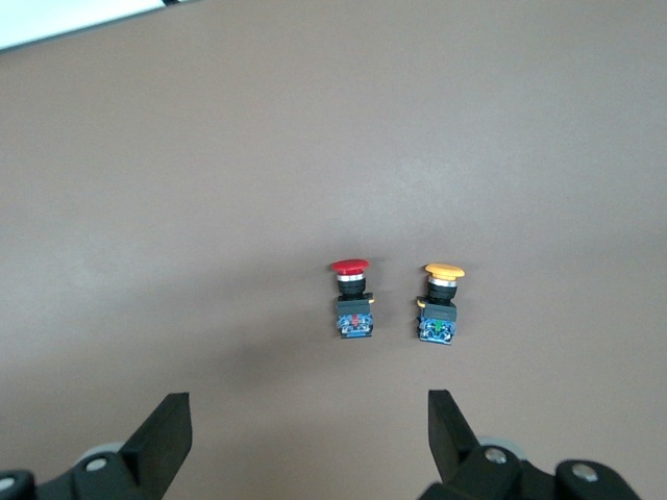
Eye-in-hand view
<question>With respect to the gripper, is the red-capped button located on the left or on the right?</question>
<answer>right</answer>
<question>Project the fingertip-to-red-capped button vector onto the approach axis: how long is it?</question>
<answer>The red-capped button: 24.8 centimetres.</answer>
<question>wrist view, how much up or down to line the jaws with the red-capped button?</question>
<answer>Go 1.6 centimetres up.</answer>
